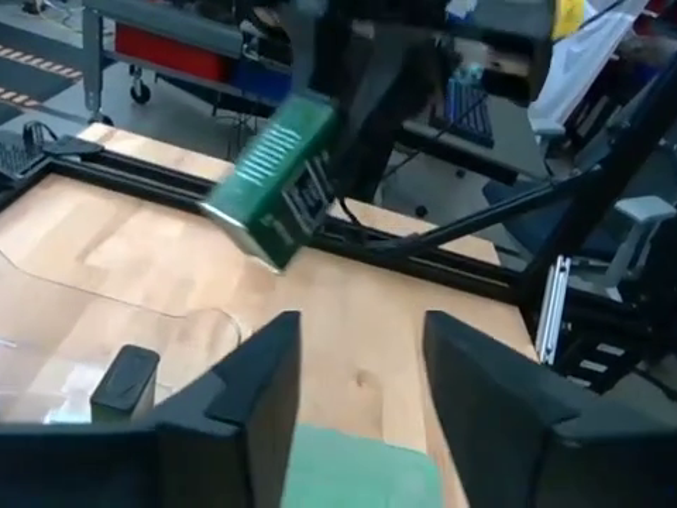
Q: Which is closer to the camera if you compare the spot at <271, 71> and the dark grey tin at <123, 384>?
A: The dark grey tin at <123, 384> is nearer.
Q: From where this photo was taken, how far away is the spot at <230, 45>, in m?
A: About 2.057 m.
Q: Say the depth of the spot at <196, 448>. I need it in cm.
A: It's about 4.3 cm away.
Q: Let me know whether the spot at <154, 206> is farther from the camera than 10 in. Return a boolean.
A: true
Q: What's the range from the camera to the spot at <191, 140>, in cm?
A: I'd say 259.8 cm.
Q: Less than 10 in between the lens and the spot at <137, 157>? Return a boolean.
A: false
